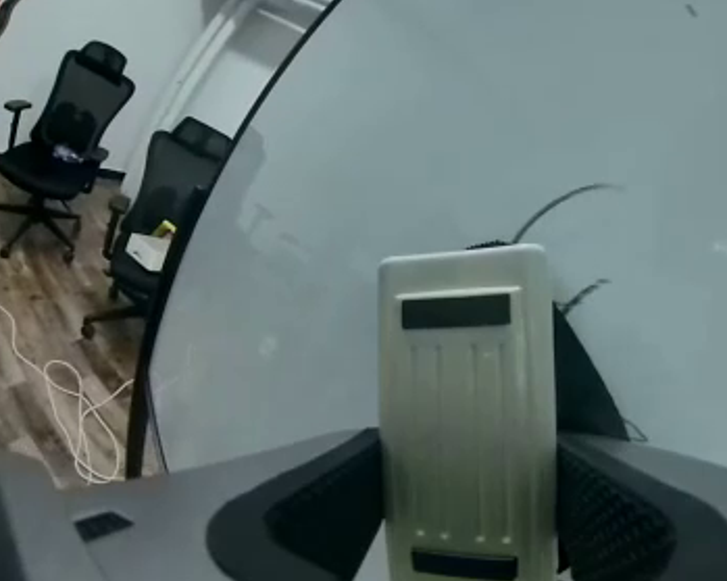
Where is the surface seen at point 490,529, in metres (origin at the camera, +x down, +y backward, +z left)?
(0.066, -0.069, -0.030)

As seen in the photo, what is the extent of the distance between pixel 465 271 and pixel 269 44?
300.6cm

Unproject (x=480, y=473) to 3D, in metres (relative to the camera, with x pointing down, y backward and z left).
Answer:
(0.050, -0.073, -0.028)

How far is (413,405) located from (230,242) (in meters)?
0.307

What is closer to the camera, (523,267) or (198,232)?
(523,267)

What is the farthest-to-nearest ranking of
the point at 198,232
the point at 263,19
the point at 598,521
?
the point at 263,19 > the point at 198,232 > the point at 598,521

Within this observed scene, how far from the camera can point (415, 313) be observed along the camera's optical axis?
0.090 metres

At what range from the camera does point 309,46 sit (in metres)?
0.332

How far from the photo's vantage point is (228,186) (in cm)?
38.1

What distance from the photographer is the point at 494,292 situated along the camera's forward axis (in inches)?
3.15

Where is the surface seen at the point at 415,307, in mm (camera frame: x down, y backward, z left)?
(5, -90, -15)

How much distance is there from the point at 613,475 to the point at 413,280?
0.072m

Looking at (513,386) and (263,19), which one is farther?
(263,19)

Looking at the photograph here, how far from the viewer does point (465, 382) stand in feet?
0.261

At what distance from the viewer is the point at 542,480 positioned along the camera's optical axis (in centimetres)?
6.6

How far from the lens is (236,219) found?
1.111ft

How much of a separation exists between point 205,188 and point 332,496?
0.472 meters

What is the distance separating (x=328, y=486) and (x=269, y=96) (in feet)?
1.380

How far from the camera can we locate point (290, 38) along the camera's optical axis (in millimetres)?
2190

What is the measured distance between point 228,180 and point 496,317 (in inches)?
15.56

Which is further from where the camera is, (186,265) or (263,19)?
(263,19)

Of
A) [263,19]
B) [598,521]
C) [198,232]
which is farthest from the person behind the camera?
[263,19]

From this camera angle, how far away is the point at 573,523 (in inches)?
2.23
